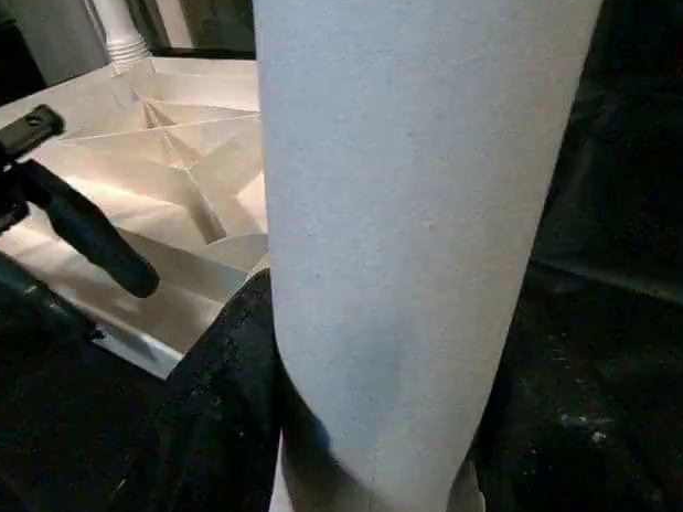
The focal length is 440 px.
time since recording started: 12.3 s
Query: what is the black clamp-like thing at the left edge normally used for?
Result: gripping or holding things
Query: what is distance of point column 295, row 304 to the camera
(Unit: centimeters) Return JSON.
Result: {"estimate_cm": 6.1}
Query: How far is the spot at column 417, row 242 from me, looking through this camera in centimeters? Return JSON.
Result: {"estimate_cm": 5.0}
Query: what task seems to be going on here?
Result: maybe putting together plastic furniture
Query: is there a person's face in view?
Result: no
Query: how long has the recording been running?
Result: 12.3 s
